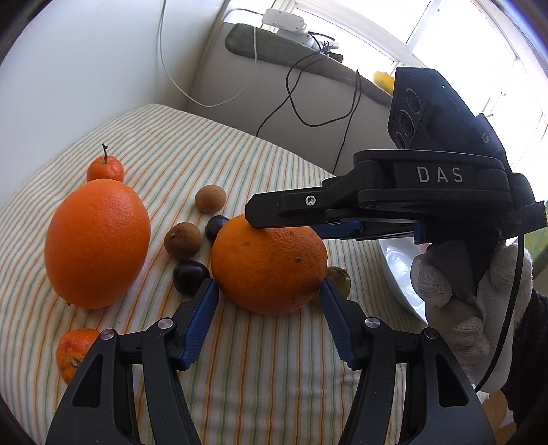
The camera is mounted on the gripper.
Is the camera closer to the spot at x=159, y=199 than to the spot at x=140, y=103? (Y/N)
Y

Of the two, the spot at x=393, y=300 and the spot at x=105, y=214, which is closest to the camera? Tell me briefly.
The spot at x=105, y=214 is closest.

Estimate how far the spot at x=381, y=277 lies from the spot at x=105, y=214 in the physical scene. I need it in metres. Tell me briefly.
Looks like 0.254 meters.

